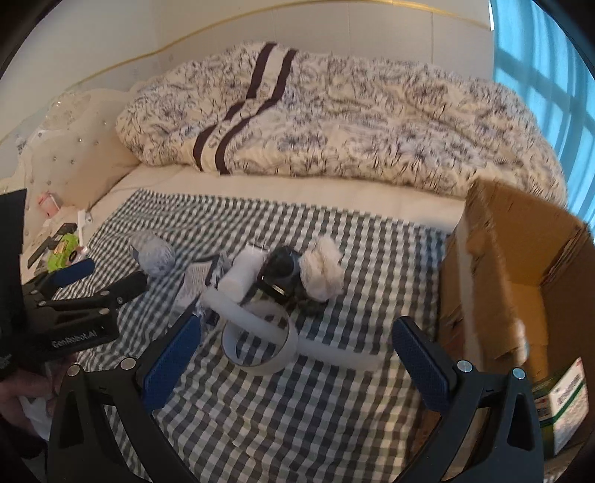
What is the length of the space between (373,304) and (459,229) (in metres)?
0.137

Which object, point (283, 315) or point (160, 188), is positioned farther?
point (160, 188)

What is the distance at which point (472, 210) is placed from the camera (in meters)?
0.171

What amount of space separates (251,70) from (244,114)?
21.1cm

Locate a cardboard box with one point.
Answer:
(521, 268)

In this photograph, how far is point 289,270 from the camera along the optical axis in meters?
0.276

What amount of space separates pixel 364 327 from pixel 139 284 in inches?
9.18

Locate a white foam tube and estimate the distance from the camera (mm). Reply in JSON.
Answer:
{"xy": [260, 323], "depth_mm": 244}

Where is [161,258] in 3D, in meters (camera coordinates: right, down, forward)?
(-0.221, 0.015, 0.327)

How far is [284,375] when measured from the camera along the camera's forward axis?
21.9 centimetres

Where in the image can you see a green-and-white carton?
(565, 401)

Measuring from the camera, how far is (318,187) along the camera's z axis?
1.472 ft

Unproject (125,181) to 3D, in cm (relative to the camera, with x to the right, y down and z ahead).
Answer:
(-63.9, -25.2, 65.1)

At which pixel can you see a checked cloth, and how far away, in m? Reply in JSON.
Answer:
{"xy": [335, 390], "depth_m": 0.202}

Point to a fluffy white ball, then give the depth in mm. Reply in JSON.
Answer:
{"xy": [324, 275], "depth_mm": 251}

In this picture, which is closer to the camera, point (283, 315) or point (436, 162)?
point (283, 315)

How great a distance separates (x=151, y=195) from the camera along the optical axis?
512 millimetres

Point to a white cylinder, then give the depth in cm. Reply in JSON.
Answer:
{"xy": [245, 275], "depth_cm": 26.8}

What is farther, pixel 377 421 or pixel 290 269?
pixel 290 269

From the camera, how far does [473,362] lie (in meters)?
0.109

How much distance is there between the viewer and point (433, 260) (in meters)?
0.287

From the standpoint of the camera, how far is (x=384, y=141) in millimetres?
403

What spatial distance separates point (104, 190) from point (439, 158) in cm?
103.4
